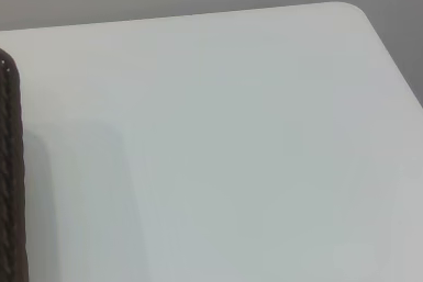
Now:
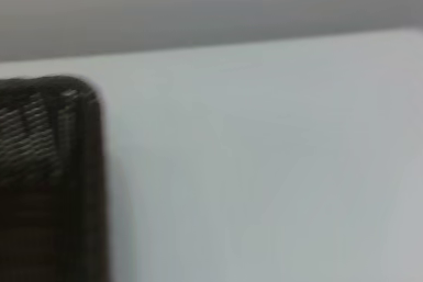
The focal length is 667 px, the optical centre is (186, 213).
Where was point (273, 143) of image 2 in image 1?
[200, 119]
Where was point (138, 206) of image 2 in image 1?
[60, 184]
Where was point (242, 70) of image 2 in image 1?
[168, 47]
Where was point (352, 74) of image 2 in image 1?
[279, 51]
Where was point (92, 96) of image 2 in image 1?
[7, 64]
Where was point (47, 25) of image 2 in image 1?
out of view
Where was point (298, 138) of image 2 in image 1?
[225, 114]
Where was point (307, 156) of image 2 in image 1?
[234, 132]
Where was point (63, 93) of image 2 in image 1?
out of view
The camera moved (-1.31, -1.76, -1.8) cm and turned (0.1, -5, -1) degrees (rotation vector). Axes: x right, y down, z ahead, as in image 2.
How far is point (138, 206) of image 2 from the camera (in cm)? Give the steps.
In image 1: (60, 184)
Lens distortion: small
Corrected for the turn = (60, 184) rotated by (-0.1, 5, 1) degrees = (120, 184)
Disparity in y = 184 - 206 = -22 px
Pixels from centre = 184 - 213 = -29 px
Depth = (focal length · move down - pixels from centre · move ahead) / disparity = (667 · (-1.76) - (-29) · (-1.8)) / (-22) = (-1173.92 - 52.2) / (-22) = -1226.12 / (-22) = 55.7 cm
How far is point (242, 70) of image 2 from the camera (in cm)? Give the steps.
In image 1: (168, 47)
Lens distortion: small
Corrected for the turn = (168, 47) rotated by (-0.1, 5, 1) degrees = (229, 48)
Disparity in y = 48 - 70 = -22 px
Pixels from centre = 48 - 213 = -165 px
Depth = (focal length · move down - pixels from centre · move ahead) / disparity = (667 · (-1.76) - (-165) · (-1.8)) / (-22) = (-1173.92 - 297) / (-22) = -1470.92 / (-22) = 66.9 cm
